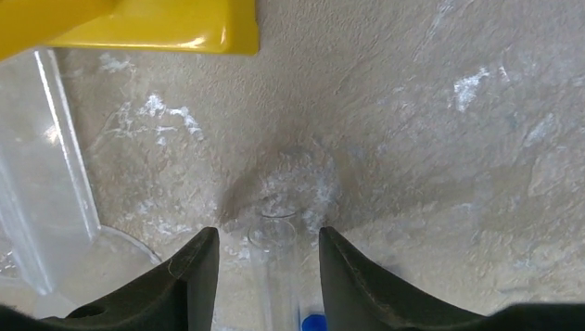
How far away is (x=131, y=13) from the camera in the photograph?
0.105m

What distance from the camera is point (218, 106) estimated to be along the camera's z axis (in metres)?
0.132

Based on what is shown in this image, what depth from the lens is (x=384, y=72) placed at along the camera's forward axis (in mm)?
123

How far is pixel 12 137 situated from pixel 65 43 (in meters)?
0.054

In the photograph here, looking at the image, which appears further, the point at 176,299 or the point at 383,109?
the point at 383,109

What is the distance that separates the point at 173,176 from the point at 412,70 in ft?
0.290

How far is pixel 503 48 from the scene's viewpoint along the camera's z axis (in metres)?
0.118

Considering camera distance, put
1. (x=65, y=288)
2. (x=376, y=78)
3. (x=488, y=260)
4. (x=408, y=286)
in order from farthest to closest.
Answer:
(x=65, y=288), (x=488, y=260), (x=376, y=78), (x=408, y=286)

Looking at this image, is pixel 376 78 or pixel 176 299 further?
pixel 376 78

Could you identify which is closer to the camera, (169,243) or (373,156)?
(373,156)

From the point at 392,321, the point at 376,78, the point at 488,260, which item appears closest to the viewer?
the point at 392,321

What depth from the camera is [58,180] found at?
0.489 feet

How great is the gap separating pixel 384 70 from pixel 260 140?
0.045 metres

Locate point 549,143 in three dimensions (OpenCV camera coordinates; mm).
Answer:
(81, -7, 130)

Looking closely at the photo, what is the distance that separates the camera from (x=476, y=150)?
13.3 centimetres

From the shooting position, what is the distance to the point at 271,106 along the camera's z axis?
0.131 meters

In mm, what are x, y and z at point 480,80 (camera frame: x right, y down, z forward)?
(55, -25, 122)

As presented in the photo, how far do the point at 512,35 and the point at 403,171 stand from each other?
0.163 ft

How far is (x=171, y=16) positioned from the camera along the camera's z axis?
10.5 cm

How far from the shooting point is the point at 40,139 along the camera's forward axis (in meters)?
0.140

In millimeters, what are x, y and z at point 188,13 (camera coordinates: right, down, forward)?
(-27, -39, 105)

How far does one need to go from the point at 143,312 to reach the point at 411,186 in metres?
0.101

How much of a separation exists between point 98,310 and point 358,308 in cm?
5.0
